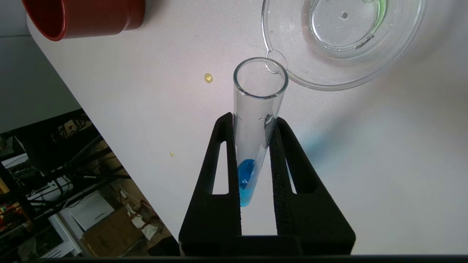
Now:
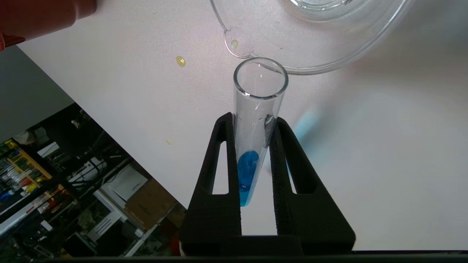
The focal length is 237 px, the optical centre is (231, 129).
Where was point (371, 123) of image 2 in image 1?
[367, 144]
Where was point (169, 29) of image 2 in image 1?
[206, 50]
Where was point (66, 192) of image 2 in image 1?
[20, 211]
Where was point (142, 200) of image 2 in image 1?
[103, 232]
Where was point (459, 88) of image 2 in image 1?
[434, 119]
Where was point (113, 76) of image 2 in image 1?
[135, 85]
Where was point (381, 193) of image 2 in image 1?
[370, 211]
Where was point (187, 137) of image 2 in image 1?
[193, 150]
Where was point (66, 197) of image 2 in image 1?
[18, 217]
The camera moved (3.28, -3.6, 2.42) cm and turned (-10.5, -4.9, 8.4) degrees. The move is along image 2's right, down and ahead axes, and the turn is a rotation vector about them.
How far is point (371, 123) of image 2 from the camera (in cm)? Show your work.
In image 1: (367, 144)
Lens distortion: small
With the camera's turn undone = (367, 144) rotated by (10.5, 4.9, -8.4) degrees = (395, 77)
Parallax in y = 77 - 123 = -46 px
Pixels from centre = 77 - 129 = -52 px
Depth = (focal length * move down - pixels from centre * move ahead) / parallax = (237 * (-3.6) - (-52) * 2.42) / (-46) = (-853.2 - (-125.84)) / (-46) = -727.36 / (-46) = 15.8 cm
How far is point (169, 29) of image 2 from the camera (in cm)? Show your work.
In image 1: (206, 50)
Lens distortion: small
With the camera's turn undone = (206, 50) rotated by (10.5, 4.9, -8.4) degrees = (210, 2)
Parallax in x = 210 - 169 = 41 px
Pixels from centre = 210 - 231 = -21 px
Depth = (focal length * move right - pixels from centre * move ahead) / parallax = (237 * 3.28 - (-21) * 2.42) / 41 = (777.36 - (-50.82)) / 41 = 828.18 / 41 = 20.2 cm
